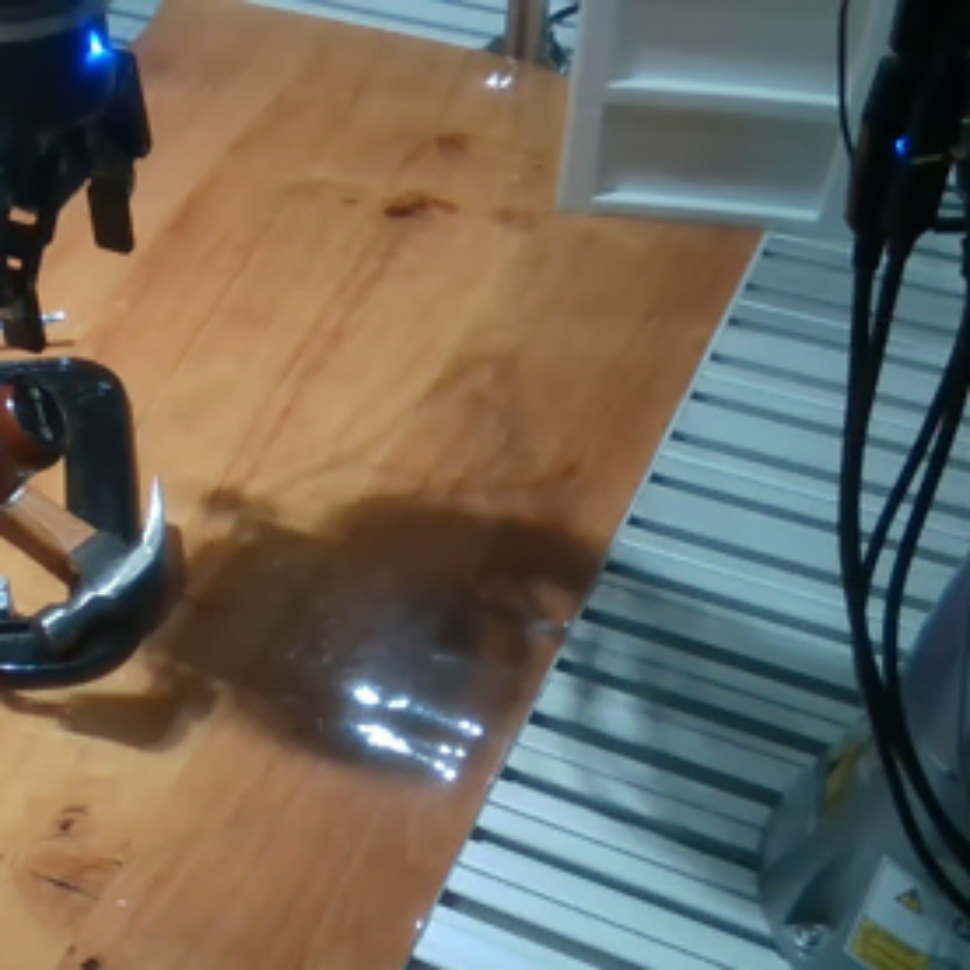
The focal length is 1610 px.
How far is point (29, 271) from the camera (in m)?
0.78
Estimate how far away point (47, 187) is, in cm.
76.4
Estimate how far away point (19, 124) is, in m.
0.73
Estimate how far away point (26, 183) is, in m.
0.76
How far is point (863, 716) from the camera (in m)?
0.72
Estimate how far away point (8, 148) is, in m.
0.74
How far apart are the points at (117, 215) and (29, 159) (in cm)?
10.2
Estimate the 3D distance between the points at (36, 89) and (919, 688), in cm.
46.6
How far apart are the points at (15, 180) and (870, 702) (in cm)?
45.6
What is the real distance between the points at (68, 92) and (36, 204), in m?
0.06
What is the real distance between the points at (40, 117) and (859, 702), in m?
0.46
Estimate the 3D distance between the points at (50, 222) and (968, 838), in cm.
49.9
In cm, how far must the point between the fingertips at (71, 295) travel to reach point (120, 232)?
4.5
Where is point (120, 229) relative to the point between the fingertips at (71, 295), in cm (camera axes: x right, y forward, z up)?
2.5, 1.0, 3.7
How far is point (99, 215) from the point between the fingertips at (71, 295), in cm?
4.8
